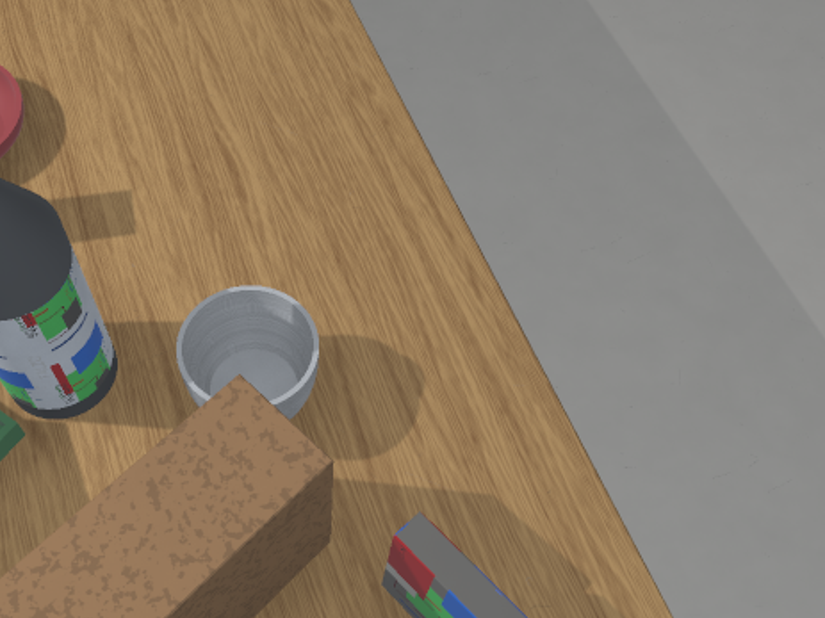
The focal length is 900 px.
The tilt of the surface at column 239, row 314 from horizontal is 83 degrees.
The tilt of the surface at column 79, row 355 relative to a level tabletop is 90 degrees.
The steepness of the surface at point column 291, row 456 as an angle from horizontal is 0 degrees.
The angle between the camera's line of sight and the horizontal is 58 degrees.
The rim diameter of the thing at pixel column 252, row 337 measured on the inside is 73 millimeters.
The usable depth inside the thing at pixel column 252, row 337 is 54 millimeters.
